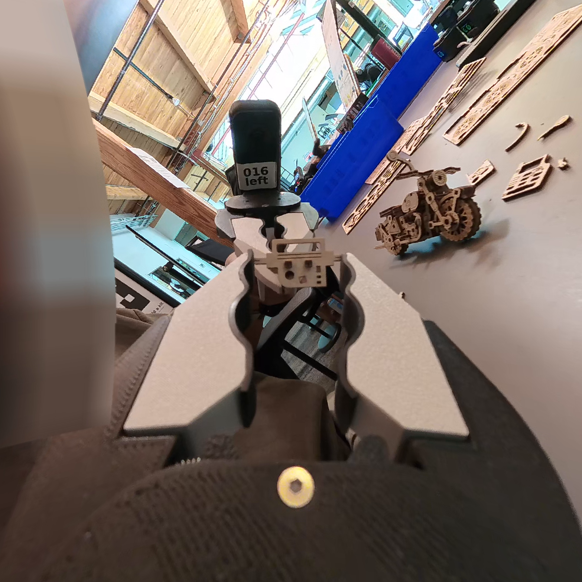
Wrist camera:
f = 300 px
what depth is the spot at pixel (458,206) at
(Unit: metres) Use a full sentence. Along the camera's viewing axis, the spot at pixel (458,206) is 0.223 metres out.
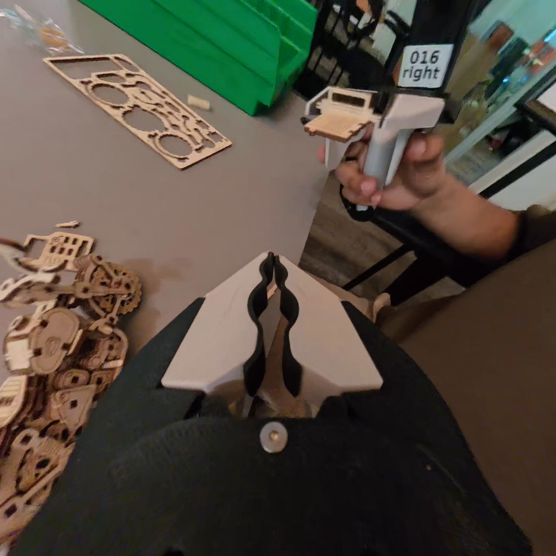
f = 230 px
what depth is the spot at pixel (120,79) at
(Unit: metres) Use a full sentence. Along the camera's viewing axis, the spot at pixel (120,79) is 0.261 metres out.
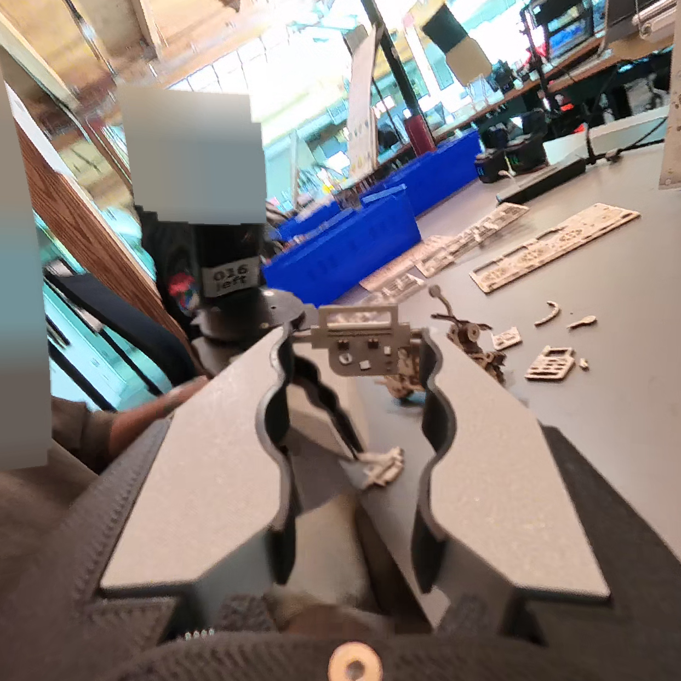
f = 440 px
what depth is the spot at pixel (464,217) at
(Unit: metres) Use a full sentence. Along the camera's viewing axis, the spot at pixel (464,217) is 0.829 metres out.
